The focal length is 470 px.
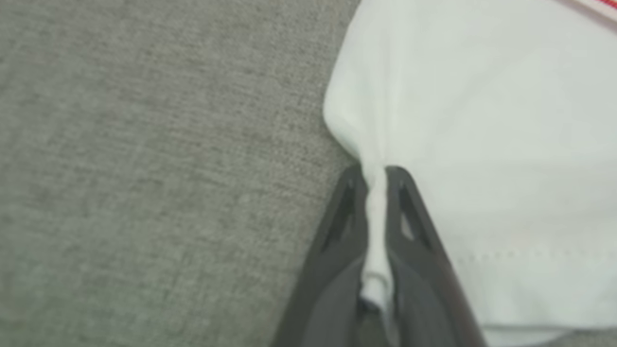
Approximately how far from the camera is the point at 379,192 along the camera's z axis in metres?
0.091

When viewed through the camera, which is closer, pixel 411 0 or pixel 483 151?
pixel 483 151

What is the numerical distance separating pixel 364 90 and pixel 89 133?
0.059 meters

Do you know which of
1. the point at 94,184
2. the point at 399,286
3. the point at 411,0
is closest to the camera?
the point at 399,286

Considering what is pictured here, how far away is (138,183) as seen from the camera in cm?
9.9

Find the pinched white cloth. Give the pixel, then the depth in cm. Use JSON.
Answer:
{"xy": [589, 135], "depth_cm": 10.2}

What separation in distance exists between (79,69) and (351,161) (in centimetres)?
6.4

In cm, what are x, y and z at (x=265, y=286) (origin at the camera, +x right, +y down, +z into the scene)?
(-0.7, 2.1, 9.0)

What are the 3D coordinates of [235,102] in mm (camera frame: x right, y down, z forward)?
(-16, -16, 108)

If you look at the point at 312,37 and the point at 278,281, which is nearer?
the point at 278,281

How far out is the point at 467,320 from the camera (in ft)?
0.217

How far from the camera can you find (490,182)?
0.098 m

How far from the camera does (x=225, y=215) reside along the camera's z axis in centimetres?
9.6

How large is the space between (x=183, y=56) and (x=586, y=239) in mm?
98

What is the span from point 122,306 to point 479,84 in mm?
90

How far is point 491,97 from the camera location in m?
0.108

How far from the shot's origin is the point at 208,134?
105 mm

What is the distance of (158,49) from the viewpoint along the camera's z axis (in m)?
0.115
